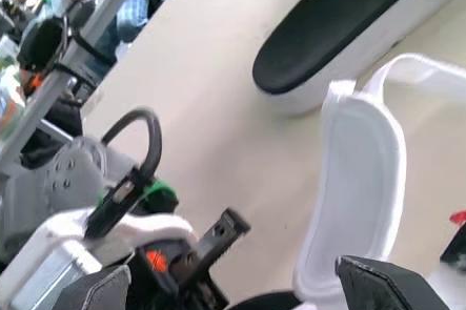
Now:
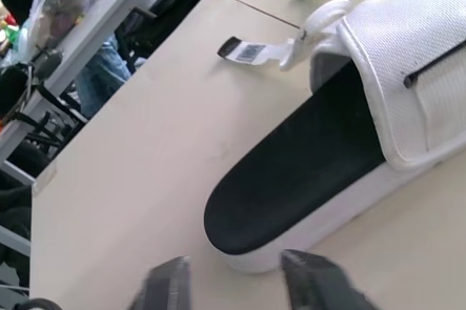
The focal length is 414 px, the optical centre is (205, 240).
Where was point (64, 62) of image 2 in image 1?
[98, 9]
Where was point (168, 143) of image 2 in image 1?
[211, 39]
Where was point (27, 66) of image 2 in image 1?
[62, 18]
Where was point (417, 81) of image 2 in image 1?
out of view
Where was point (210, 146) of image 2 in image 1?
[253, 30]
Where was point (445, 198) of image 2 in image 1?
out of view
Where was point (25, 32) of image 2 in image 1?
out of view
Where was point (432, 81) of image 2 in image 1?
out of view
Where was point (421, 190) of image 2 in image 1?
[460, 2]
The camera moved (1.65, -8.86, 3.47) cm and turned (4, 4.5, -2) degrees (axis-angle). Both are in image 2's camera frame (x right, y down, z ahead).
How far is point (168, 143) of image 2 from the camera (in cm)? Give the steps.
Match in image 1: (211, 39)
Lens distortion: small
Without the rotation = (211, 39) rotated by (-4, -4.5, 2) degrees = (185, 73)
Shift in y = 73 - 143 = -70 px
Pixels from centre = 73 - 240 = -167 px
Depth = (focal length * move down - pixels from centre * move ahead) / shift = (414 * (-8.86) - (-167) * 3.47) / (-70) = (-3668.04 - (-579.49)) / (-70) = -3088.55 / (-70) = 44.1 cm
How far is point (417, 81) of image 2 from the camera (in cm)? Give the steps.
Match in image 1: out of view, so can't triangulate
Depth: about 18.4 cm
